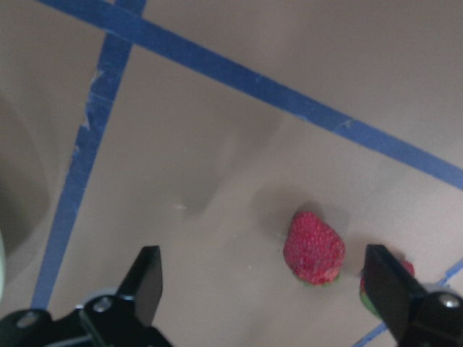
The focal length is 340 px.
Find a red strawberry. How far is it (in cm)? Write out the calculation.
Position in the image: (314, 249)
Endpoints: (287, 238), (343, 260)
Apparent span = √((343 - 287)² + (260 - 238)²) = 60 px
Actual span ≈ 3.0 cm
Depth = focal length × actual span / apparent span = 340 × 3.0 / 60 = 17.0 cm
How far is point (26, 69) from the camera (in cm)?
12.5
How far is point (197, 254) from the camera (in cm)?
19.2
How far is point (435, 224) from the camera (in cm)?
19.6
